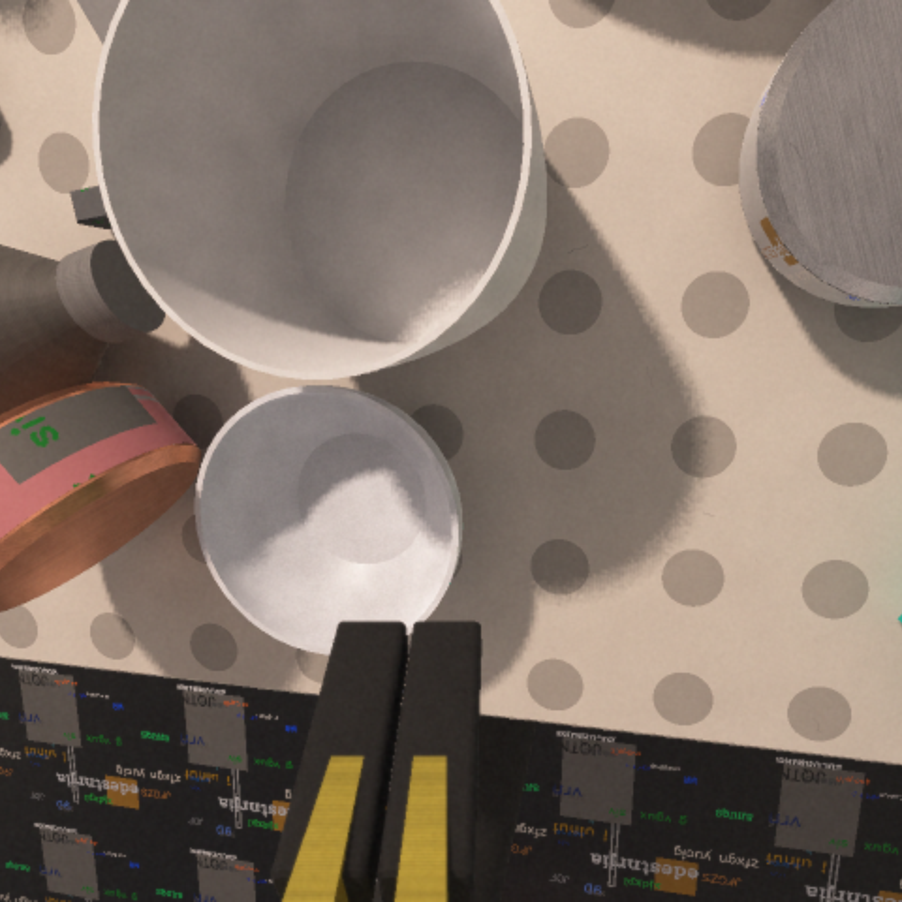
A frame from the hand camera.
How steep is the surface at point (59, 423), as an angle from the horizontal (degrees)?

about 60 deg

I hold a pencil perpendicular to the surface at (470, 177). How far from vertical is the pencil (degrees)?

about 0 deg

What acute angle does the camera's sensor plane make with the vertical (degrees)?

about 72 deg

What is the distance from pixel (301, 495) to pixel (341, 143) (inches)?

about 5 inches

